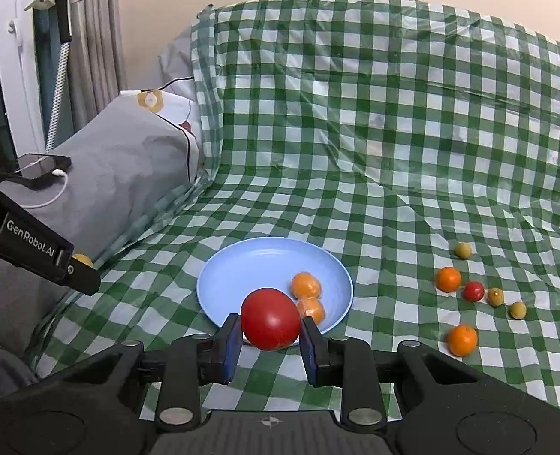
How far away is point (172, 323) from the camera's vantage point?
36.3 cm

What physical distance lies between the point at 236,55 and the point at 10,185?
1.739ft

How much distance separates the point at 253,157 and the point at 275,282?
0.357m

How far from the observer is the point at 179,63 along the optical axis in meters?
0.661

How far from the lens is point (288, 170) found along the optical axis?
68.0 cm

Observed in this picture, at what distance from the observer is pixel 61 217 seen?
35.7 centimetres

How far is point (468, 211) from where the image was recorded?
55.9cm

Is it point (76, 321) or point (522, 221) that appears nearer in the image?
point (76, 321)

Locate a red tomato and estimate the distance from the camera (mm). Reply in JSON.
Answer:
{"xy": [270, 319], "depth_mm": 133}

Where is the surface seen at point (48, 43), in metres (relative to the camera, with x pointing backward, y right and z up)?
(-0.659, -0.692, 0.578)

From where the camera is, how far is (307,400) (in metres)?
0.280

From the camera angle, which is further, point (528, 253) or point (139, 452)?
point (528, 253)

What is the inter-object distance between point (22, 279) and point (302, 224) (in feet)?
1.440

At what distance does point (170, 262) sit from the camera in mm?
447

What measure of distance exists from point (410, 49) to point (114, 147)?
593mm

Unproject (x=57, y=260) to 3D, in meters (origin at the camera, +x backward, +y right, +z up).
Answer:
(-0.130, -0.110, -0.015)

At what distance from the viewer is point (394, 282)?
0.429 m

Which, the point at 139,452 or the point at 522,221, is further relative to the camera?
the point at 522,221
